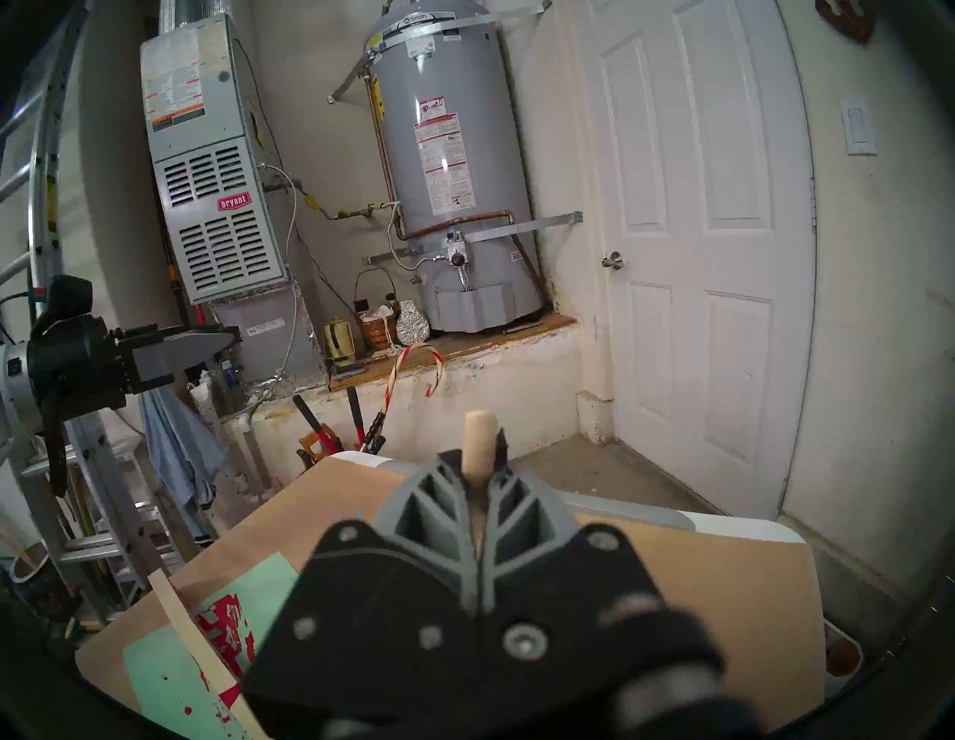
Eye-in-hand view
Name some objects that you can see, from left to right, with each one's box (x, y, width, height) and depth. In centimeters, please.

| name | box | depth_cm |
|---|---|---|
| blue cloth | [138, 386, 90, 127] | 101.2 |
| wooden strip | [148, 570, 121, 170] | 21.4 |
| wicker basket | [360, 314, 37, 37] | 169.6 |
| gray water heater | [367, 0, 177, 332] | 137.1 |
| white door | [570, 0, 245, 518] | 85.0 |

